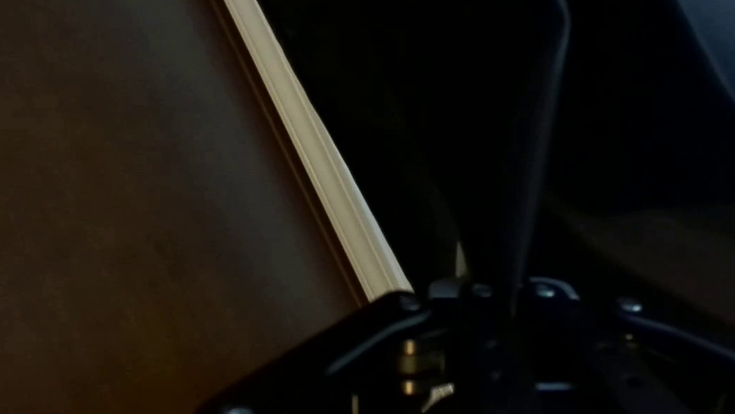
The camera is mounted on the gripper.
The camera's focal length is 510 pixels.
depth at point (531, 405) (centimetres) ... 7.9
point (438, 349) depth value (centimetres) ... 12.2
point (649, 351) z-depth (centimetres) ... 10.9
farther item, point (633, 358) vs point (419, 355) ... point (419, 355)
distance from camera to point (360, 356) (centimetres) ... 10.2
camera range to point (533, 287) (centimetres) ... 12.7
